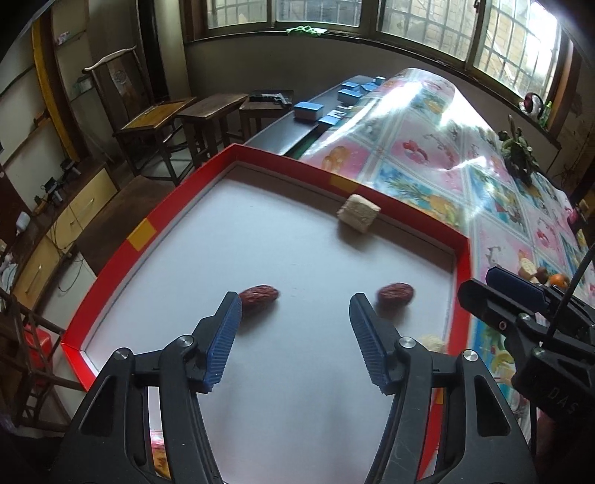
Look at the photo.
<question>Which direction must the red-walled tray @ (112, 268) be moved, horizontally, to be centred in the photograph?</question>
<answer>right</answer>
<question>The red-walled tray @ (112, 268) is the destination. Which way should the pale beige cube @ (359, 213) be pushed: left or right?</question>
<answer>left</answer>
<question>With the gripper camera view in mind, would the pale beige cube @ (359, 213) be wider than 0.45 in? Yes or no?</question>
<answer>yes</answer>
